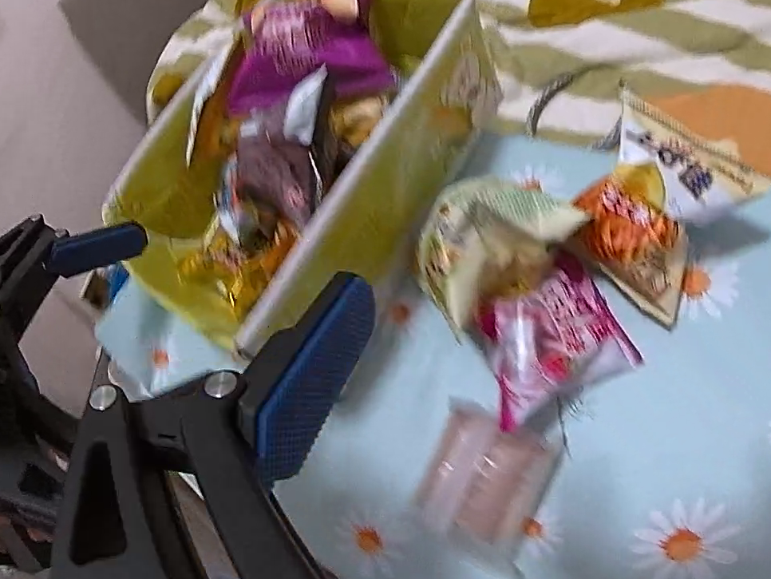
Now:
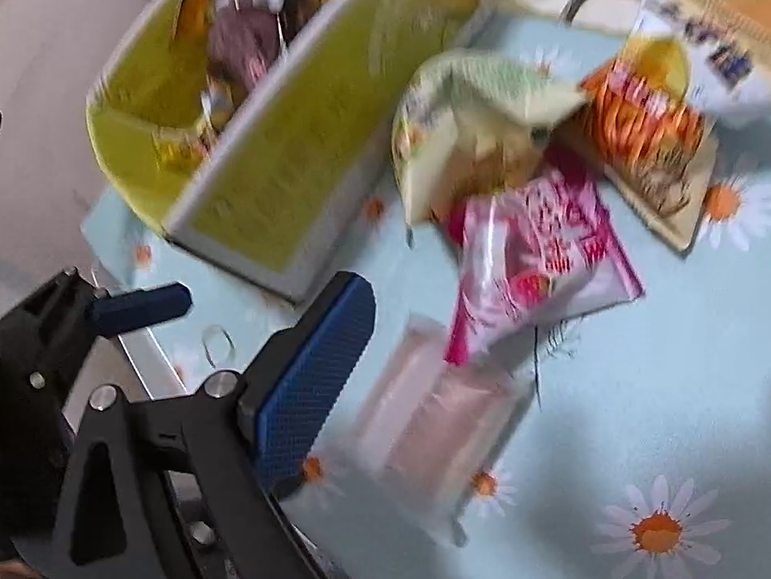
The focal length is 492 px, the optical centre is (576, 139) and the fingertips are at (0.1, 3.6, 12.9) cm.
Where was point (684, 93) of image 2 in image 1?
[662, 204]
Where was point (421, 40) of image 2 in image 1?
[432, 166]
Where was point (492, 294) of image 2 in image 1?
[529, 374]
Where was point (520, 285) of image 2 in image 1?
[550, 366]
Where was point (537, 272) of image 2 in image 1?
[561, 354]
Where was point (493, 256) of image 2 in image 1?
[525, 345]
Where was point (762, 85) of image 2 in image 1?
[722, 192]
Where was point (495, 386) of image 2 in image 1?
[535, 447]
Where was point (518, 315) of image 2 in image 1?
[552, 388]
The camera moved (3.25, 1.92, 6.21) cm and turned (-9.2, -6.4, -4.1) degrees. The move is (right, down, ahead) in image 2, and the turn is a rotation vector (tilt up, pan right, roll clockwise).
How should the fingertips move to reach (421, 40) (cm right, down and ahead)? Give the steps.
Match in image 1: (432, 166)
Lens distortion: small
Without the rotation = (432, 166) rotated by (9.2, 6.4, 4.1) degrees = (491, 79)
Shift in x = 491 - 421 = 70 px
Pixels from centre = 491 - 576 = -85 px
Depth = (focal length × move right - pixels from centre × move ahead) / shift = (492 × 3.25 - (-85) × 6.21) / 70 = (1599 - (-527.85)) / 70 = 2126.85 / 70 = 30.4 cm
Right of the camera ≈ -10.1 cm
Down from the camera ≈ -6.5 cm
Offset = (right, down, depth) - fingertips = (-10.1, -6.5, 30.4) - (0.1, 3.6, 12.9) = (-10.2, -10.1, 17.5) cm
If I closed now, would that point be between the fingertips? no
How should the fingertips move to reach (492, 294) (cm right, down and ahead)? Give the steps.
Match in image 1: (529, 374)
Lens distortion: significant, but it mostly cancels in the depth
Without the rotation = (529, 374) rotated by (9.2, 6.4, 4.1) degrees = (572, 280)
Shift in x = 572 - 492 = 80 px
Pixels from centre = 572 - 576 = -4 px
Depth = (focal length × move right - pixels from centre × move ahead) / shift = (492 × 3.25 - (-4) × 6.21) / 80 = (1599 - (-24.84)) / 80 = 1623.84 / 80 = 20.3 cm
Right of the camera ≈ -3.6 cm
Down from the camera ≈ 6.6 cm
Offset = (right, down, depth) - fingertips = (-3.6, 6.6, 20.3) - (0.1, 3.6, 12.9) = (-3.7, 3.0, 7.4) cm
If I closed now, would that point be between the fingertips? no
